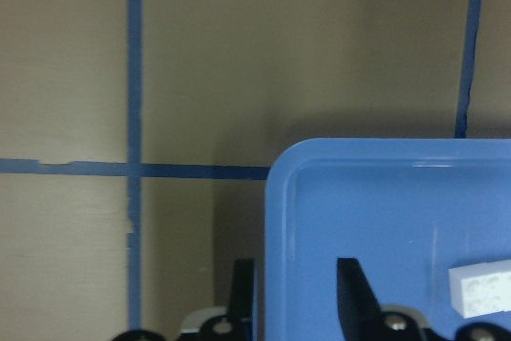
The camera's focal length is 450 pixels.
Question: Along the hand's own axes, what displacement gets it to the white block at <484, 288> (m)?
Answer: Move 0.154 m to the right, 0.083 m down and 0.167 m forward.

